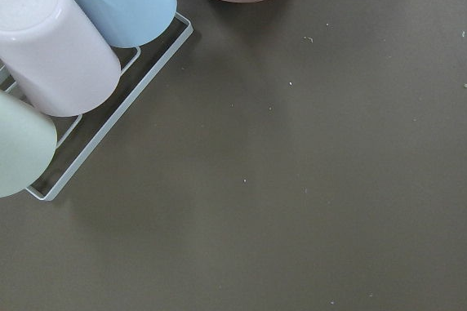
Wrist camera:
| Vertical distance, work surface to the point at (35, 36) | 6.2 inches. |
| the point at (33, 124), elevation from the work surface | 4.1 inches. |
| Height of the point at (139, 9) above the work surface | 4.5 inches. |
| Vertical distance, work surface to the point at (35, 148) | 3.9 inches. |
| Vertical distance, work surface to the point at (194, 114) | 0.0 inches. |
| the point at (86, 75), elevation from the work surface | 4.4 inches. |
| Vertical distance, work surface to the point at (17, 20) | 6.3 inches. |
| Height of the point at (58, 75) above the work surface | 5.0 inches. |
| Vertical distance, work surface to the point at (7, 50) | 6.0 inches. |
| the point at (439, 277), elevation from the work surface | 0.0 inches. |
